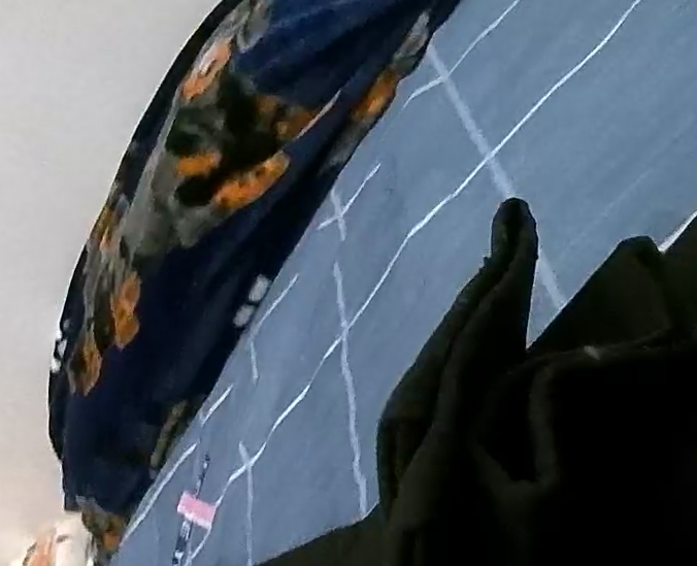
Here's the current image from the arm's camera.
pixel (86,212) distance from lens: 67 cm
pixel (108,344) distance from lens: 57 cm
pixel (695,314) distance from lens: 13 cm
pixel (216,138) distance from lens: 47 cm
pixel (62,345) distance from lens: 74 cm
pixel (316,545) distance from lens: 26 cm
